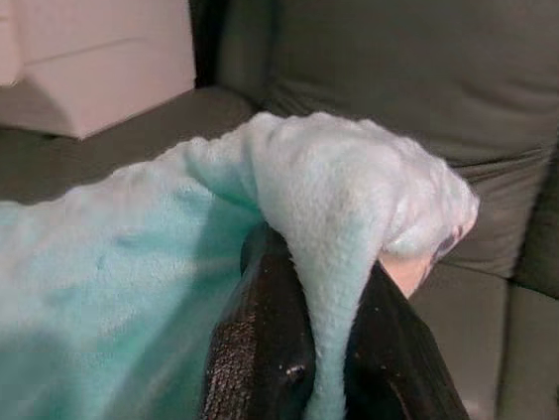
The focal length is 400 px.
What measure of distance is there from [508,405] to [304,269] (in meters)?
0.562

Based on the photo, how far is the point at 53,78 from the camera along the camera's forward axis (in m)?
0.613

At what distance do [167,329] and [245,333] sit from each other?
1.91 inches

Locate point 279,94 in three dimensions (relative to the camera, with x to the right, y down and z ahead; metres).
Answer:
(0.000, -0.229, 0.800)

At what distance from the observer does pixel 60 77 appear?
0.624 metres

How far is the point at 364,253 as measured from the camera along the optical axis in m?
0.065

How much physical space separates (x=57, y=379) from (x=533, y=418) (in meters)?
0.563

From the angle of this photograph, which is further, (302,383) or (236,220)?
(236,220)

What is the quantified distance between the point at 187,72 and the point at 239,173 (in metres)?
0.861

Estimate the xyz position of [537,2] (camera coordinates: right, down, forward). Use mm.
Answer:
(347, -279, 543)

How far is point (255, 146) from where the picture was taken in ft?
0.327

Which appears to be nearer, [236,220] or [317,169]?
[317,169]

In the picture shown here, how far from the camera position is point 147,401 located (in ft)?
0.293

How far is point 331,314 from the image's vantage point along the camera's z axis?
6.4 cm

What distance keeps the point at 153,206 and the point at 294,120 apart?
4.8 cm

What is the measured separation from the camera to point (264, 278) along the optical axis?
6.7cm

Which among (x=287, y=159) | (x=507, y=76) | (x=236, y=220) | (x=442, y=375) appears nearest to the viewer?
(x=442, y=375)

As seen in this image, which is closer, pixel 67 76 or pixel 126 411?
pixel 126 411

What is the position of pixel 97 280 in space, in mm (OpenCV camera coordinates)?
(-51, 20, 111)

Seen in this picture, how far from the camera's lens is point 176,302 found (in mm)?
107

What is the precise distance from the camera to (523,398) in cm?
50.4

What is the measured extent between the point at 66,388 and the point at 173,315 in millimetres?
29

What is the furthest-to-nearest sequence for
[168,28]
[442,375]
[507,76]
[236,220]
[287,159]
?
1. [168,28]
2. [507,76]
3. [236,220]
4. [287,159]
5. [442,375]
